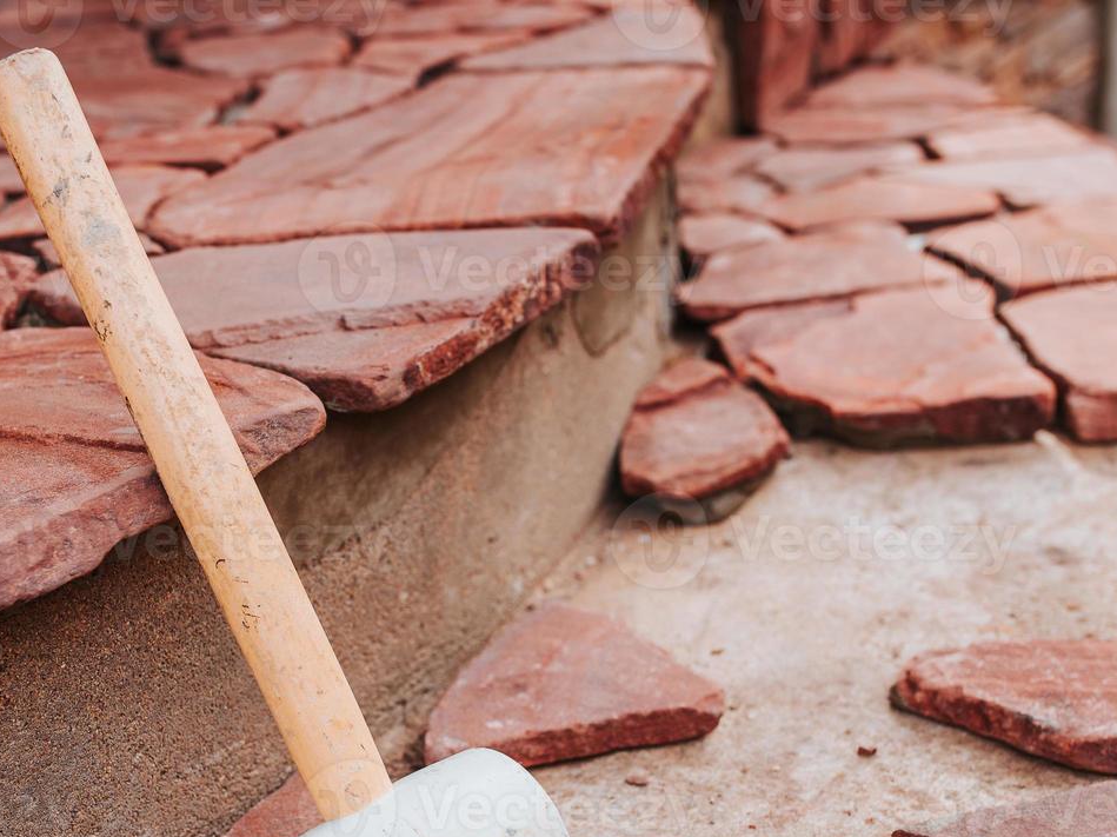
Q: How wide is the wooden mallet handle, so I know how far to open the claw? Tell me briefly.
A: roughly 2.5 cm
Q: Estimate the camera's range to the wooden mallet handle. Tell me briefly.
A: Approximately 65.7 cm.
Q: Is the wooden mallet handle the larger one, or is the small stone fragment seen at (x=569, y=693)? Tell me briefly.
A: The wooden mallet handle, by longest dimension.
